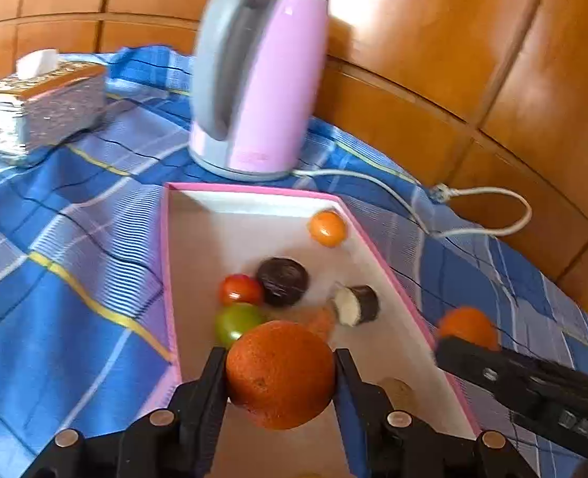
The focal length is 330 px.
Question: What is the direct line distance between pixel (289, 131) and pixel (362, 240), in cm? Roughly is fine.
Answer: ~15 cm

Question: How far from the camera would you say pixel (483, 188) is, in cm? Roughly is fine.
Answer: ~48 cm

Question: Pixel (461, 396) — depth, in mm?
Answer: ~193 mm

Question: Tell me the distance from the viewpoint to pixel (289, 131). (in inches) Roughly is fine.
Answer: ~14 in

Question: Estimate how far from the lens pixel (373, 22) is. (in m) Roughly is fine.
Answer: ~0.42 m

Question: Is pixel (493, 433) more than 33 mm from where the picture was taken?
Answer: yes

